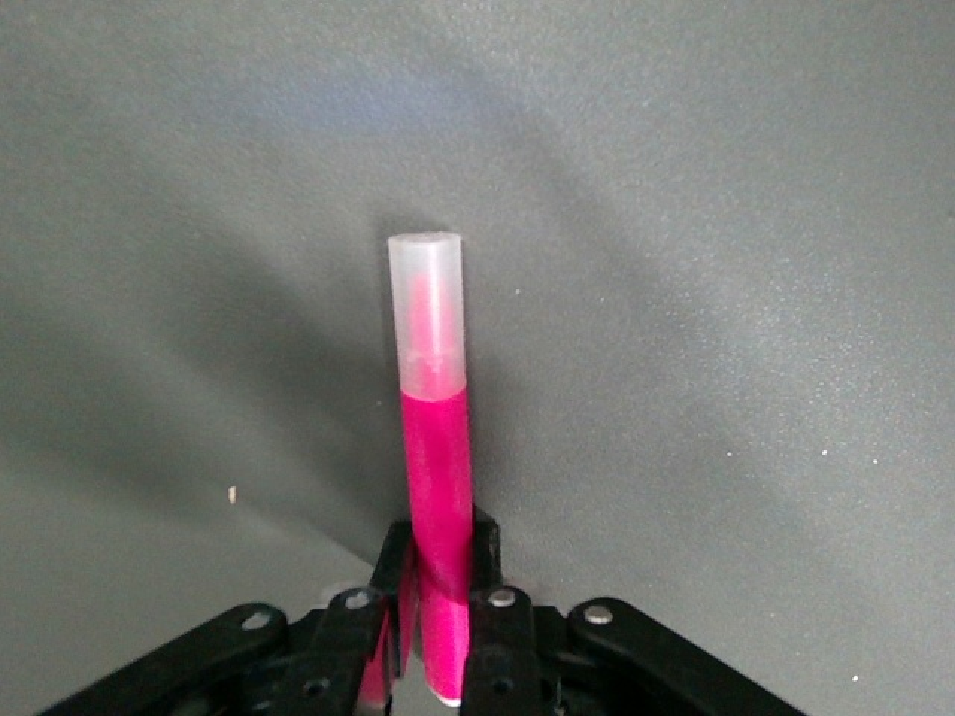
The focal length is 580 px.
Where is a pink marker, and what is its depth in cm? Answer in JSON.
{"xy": [426, 260], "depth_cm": 12.1}
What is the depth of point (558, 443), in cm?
15.0
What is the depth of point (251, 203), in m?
0.129
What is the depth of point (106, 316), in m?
0.138
